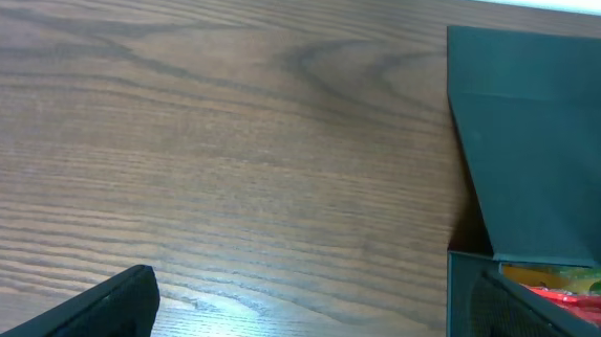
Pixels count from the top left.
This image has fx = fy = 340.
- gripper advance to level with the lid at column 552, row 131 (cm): 24.9
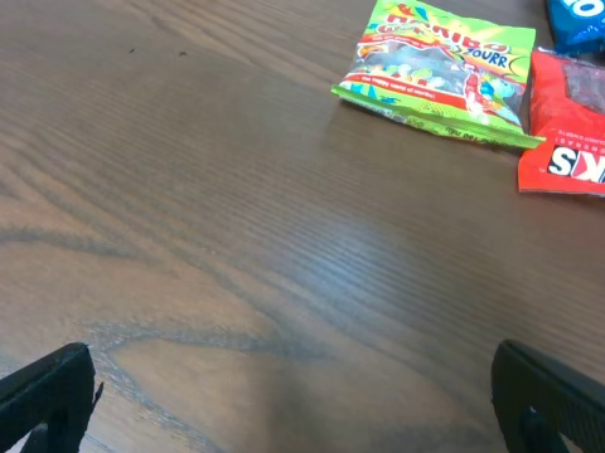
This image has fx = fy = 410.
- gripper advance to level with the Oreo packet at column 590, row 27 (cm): 32.1
